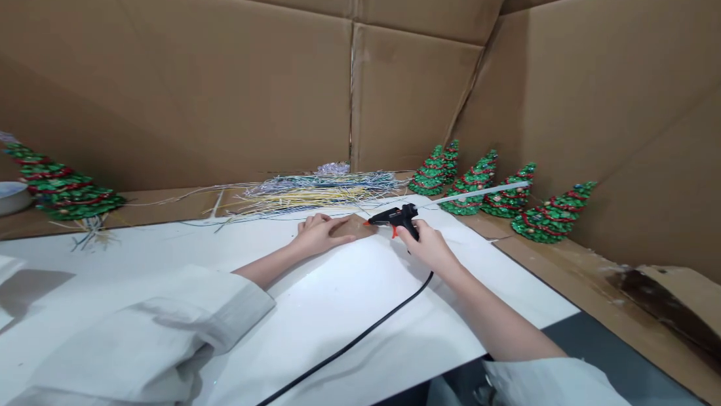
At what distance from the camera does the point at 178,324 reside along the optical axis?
0.669 ft

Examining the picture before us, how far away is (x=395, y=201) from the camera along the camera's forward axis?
544 mm

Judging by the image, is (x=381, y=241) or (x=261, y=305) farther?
(x=381, y=241)

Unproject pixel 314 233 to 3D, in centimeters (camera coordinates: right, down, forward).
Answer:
(-7.7, 6.9, 35.4)

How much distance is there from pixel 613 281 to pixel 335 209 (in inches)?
21.38

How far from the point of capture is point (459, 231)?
0.438 meters

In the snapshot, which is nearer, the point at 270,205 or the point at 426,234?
the point at 426,234

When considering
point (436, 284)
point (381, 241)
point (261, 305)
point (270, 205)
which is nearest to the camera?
point (261, 305)

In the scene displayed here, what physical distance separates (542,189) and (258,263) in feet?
2.079

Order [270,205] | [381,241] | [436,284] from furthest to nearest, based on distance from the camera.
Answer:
[270,205] > [381,241] > [436,284]

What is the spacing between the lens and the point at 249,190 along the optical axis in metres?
0.531

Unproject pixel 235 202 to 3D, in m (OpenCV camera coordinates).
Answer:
(-0.289, -0.002, 0.498)

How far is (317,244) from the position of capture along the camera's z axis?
0.345m

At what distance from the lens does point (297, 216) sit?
471mm

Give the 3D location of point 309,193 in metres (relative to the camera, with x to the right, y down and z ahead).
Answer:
(-0.126, -0.030, 0.523)

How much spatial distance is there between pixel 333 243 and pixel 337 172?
379 millimetres

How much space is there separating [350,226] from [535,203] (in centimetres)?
46.7

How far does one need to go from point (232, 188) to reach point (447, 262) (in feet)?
1.814

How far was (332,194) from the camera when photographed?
0.523 m

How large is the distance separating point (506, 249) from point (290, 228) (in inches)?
17.23

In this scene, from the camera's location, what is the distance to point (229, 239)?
1.279ft

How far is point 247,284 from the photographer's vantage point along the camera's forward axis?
26.0cm
